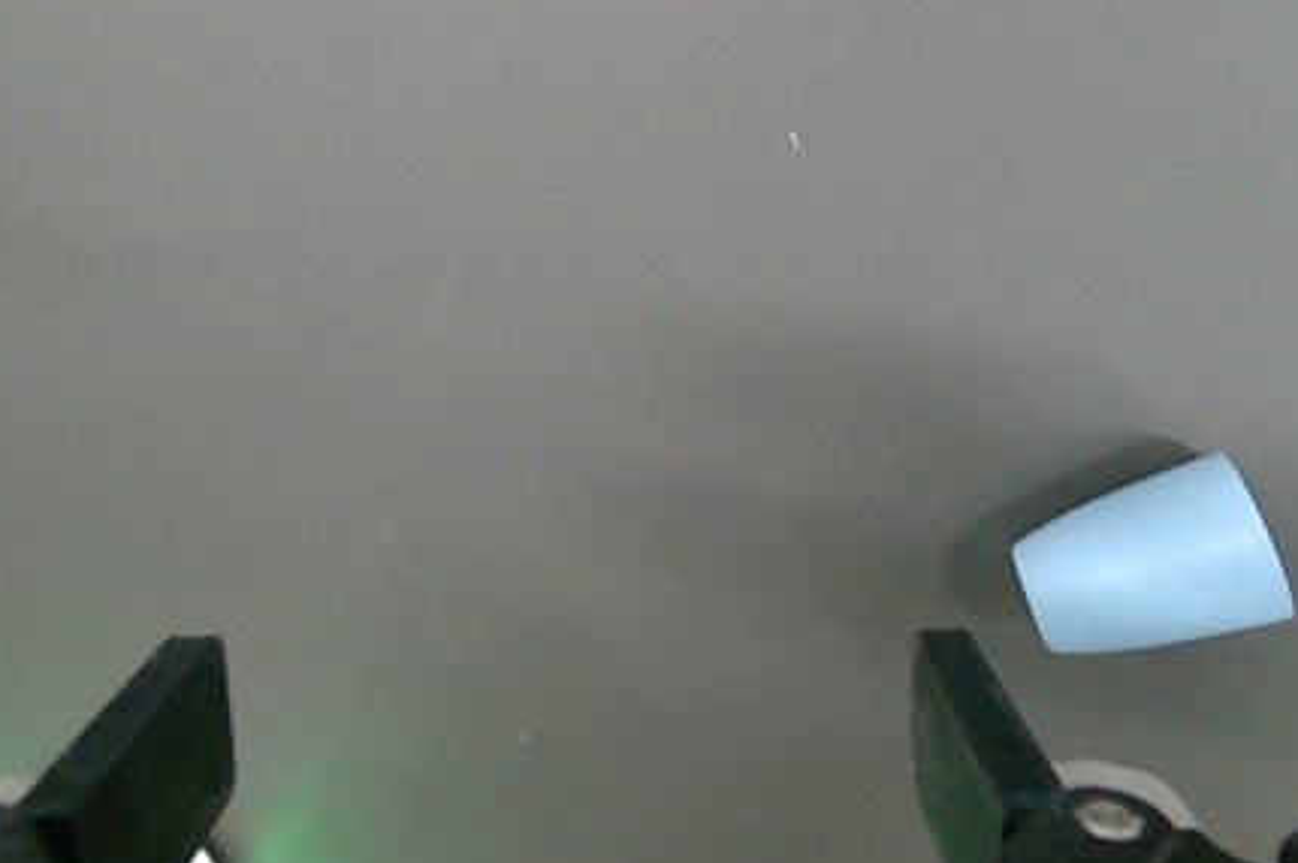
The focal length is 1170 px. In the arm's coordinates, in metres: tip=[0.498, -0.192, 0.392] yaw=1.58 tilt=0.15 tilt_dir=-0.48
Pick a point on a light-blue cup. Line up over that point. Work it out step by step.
Light-blue cup: at (1166, 562)
Spot straight below the gripper: (686, 213)
Error right in the picture ≈ 0.210 m
Error up in the picture ≈ -0.142 m
Picture right, in the arm's axes = (cos(yaw), sin(yaw)) = (cos(1.58), sin(1.58)) = (-0.009, 1.000)
Picture up, in the arm's axes = (-sin(yaw), cos(yaw)) = (-1.000, -0.009)
Move = error right × picture right + error up × picture up = 0.210 × (-0.009, 1.000) + (-0.142) × (-1.000, -0.009) = (0.140, 0.211) m
Goal = tip + move = (0.498, -0.192) + (0.140, 0.211) = (0.638, 0.019) m
Distance to move = √(0.140² + 0.211²) = 0.253 m
Lined up already (within 0.02 m)? 0.253 ≥ 0.02, so no
